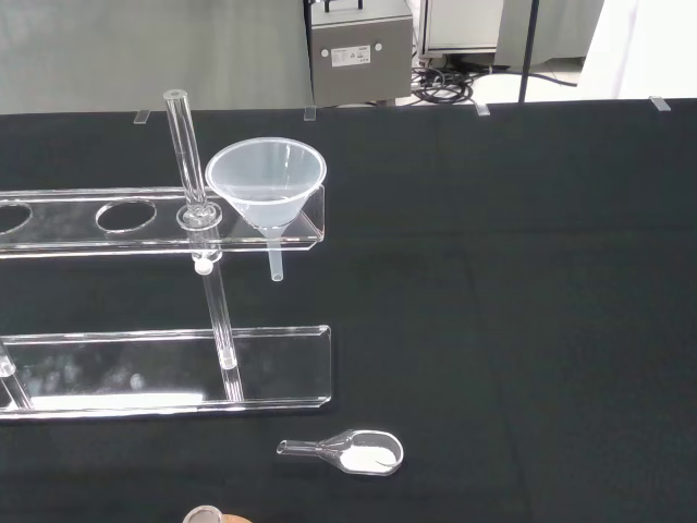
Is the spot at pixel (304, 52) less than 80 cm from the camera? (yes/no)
no

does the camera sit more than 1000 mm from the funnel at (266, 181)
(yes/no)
no

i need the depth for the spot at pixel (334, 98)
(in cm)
The distance between the lens and the spot at pixel (334, 98) is 206.0 cm.

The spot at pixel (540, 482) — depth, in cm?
From the viewpoint of this photo, the spot at pixel (540, 482) is 55.6 cm away.

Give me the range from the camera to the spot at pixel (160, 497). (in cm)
Along the camera's viewing axis, the spot at pixel (160, 497) is 54.2 cm out.

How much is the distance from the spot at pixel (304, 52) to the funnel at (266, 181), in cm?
The funnel at (266, 181) lies at a distance from the spot at pixel (304, 52) of about 140.6 cm.

